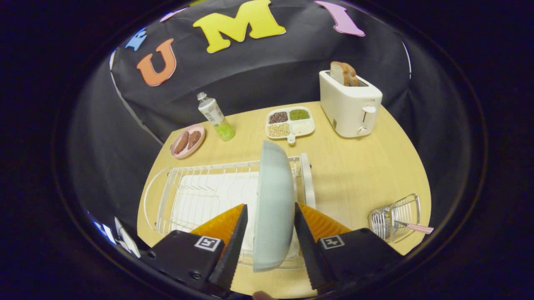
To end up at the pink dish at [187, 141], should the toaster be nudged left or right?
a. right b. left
b. left
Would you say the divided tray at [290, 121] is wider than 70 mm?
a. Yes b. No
a. Yes
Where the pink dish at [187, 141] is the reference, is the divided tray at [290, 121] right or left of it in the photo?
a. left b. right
b. right
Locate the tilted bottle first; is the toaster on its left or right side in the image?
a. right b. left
a. right
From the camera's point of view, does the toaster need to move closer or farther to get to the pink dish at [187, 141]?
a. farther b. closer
a. farther
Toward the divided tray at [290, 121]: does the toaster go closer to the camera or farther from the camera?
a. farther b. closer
a. farther
